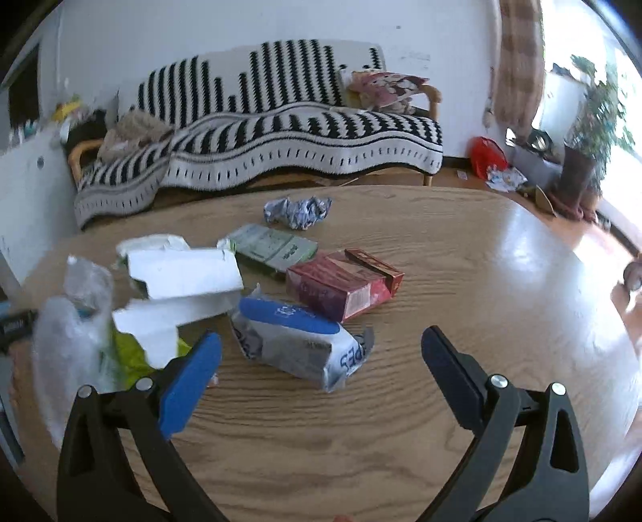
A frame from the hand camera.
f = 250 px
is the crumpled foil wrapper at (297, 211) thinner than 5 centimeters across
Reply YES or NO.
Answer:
YES
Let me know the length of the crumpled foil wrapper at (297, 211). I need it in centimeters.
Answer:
8.2 centimeters
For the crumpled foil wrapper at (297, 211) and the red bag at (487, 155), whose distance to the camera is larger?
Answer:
The red bag
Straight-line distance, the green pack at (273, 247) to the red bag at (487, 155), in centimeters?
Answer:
211.9 centimeters
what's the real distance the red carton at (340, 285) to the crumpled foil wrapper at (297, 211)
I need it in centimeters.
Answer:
14.5 centimeters
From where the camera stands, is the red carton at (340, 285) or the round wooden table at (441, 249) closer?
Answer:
The red carton
